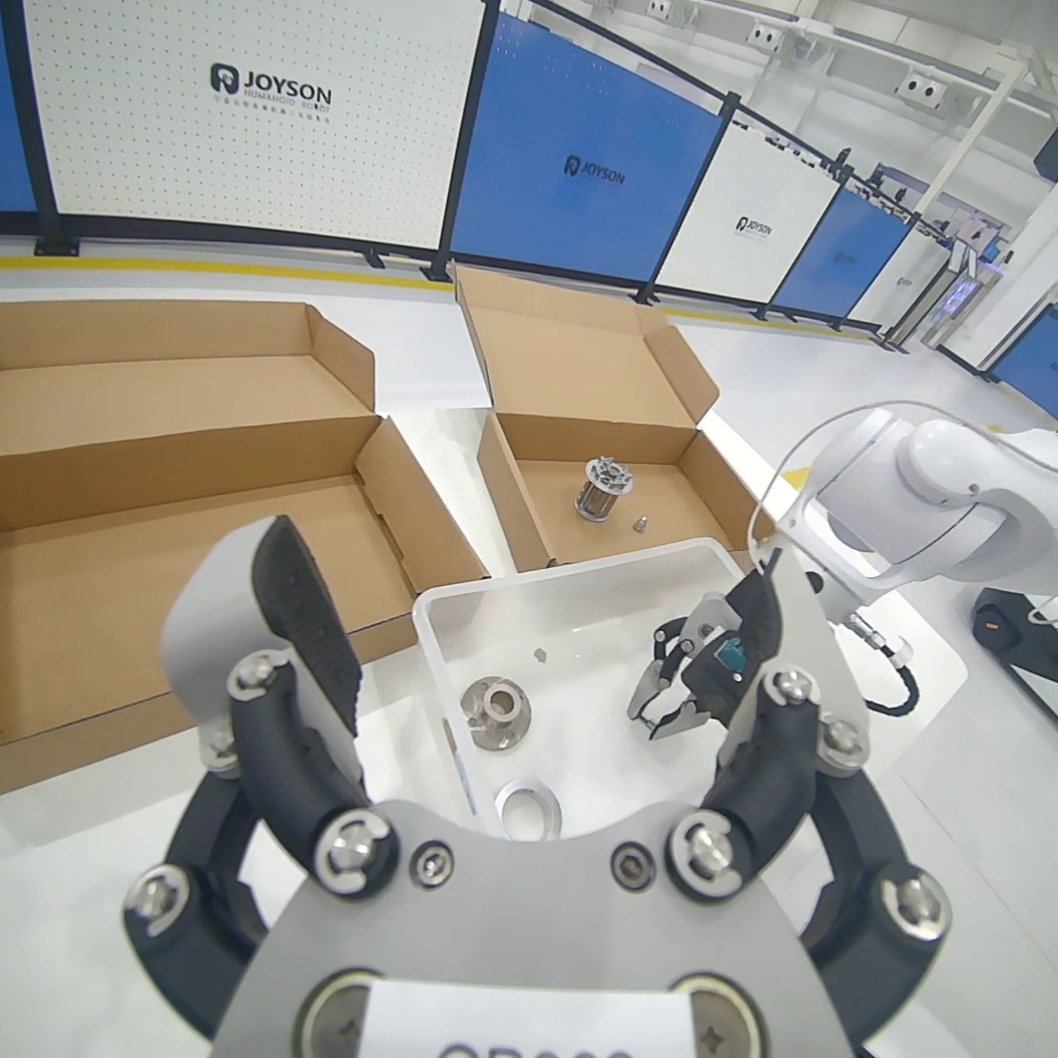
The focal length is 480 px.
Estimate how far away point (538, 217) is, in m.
2.124
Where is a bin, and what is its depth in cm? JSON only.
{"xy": [573, 572], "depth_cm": 39.2}
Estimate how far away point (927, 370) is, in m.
3.638
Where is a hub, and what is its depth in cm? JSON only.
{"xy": [496, 709], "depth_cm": 38.0}
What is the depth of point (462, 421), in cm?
61.6
